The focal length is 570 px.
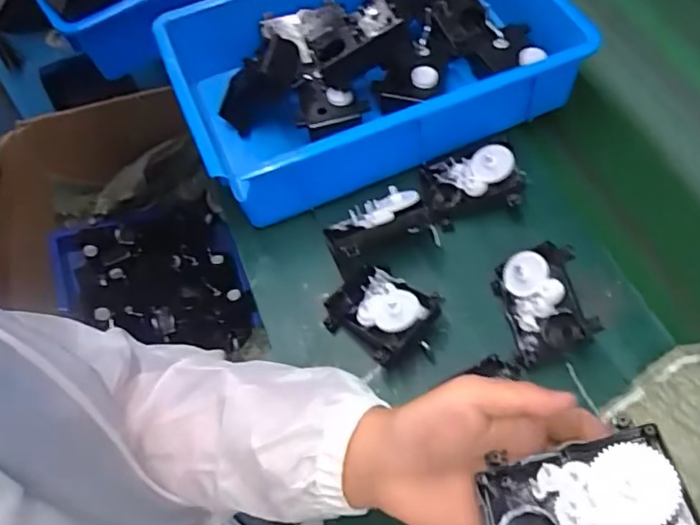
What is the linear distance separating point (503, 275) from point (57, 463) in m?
0.369

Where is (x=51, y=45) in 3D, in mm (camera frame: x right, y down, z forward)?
(-607, -443, 1234)

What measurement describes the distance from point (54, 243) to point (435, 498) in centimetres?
118.6

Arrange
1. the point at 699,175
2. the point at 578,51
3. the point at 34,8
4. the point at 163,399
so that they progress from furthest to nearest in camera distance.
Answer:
the point at 34,8 > the point at 699,175 > the point at 578,51 > the point at 163,399

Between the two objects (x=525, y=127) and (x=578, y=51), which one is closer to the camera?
(x=578, y=51)

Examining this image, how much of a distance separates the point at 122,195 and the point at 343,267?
32.54 inches

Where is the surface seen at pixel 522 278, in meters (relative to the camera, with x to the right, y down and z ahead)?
(0.155, 0.014, 0.503)

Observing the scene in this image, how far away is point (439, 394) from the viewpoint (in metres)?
0.311

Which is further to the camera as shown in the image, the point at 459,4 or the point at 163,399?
the point at 459,4

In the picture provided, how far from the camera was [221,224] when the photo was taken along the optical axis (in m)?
1.373

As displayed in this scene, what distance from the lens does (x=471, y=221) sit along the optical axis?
58.4cm

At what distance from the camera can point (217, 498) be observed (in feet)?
1.248

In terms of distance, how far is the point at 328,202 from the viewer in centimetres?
61.5

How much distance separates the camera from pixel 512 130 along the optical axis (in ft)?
2.065

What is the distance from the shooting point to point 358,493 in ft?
1.096

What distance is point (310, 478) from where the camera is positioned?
13.32 inches

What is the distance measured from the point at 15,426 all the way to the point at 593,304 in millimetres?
461

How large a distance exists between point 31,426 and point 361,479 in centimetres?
17.8

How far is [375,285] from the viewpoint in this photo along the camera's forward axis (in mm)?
546

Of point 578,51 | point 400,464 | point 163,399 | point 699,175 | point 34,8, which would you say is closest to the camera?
point 400,464

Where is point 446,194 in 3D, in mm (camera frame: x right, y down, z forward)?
(105, -73, 613)

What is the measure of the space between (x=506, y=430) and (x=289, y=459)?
12.8 cm

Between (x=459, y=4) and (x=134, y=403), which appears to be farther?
(x=459, y=4)
